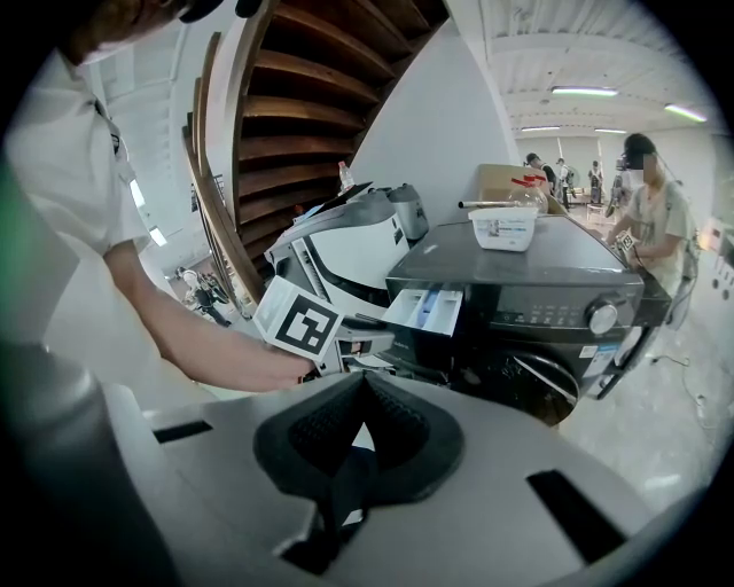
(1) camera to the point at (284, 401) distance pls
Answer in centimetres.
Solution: 6.8cm
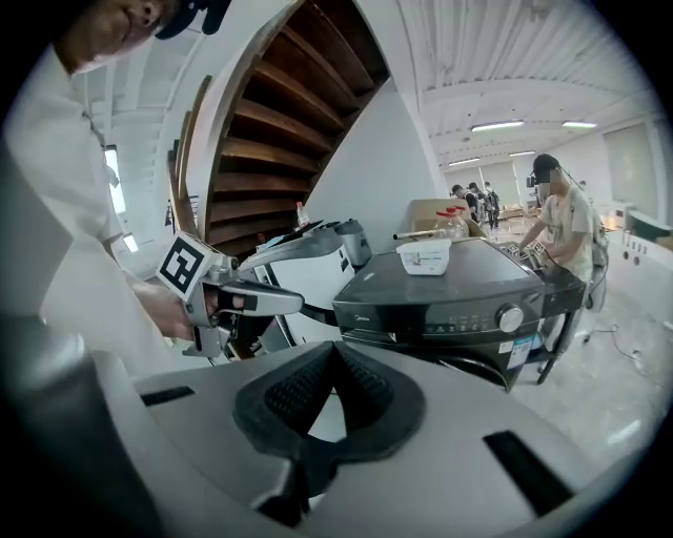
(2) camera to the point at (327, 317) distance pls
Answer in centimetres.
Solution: 75.4cm
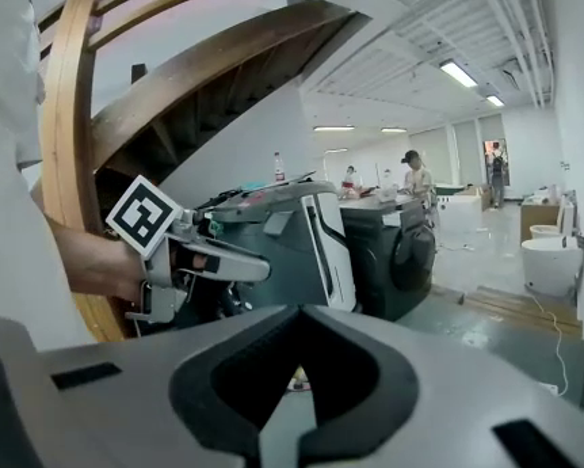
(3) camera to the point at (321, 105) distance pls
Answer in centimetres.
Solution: 353.7cm
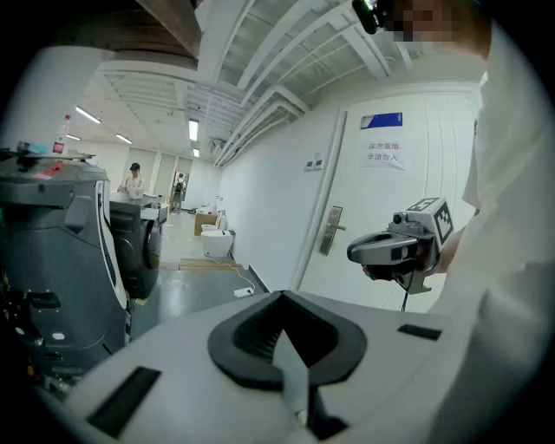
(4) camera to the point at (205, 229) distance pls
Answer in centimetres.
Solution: 302.0cm
